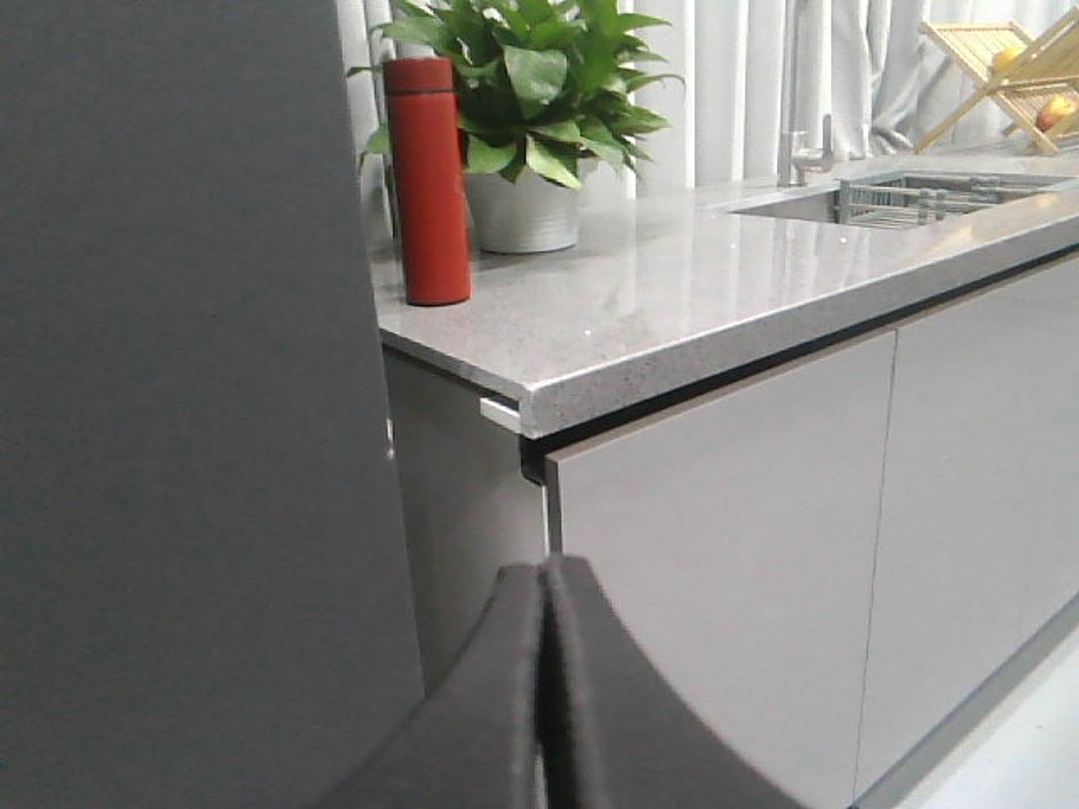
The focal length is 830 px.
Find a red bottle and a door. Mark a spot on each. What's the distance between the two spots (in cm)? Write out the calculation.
Red bottle: pixel (427, 177), depth ≈ 83.6 cm
Door: pixel (186, 405), depth ≈ 40.0 cm
Gap across the image ≈ 22.6 cm
Depth gap = 83.6 − 40.0 = 43.6 cm
Distance = √(gap across the image² + depth gap²) = √(22.6² + 43.6²) = 49.1 cm
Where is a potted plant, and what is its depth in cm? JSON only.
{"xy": [531, 101], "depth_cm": 100.4}
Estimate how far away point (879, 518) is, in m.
1.004
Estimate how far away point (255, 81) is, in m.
0.386
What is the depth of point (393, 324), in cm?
81.3
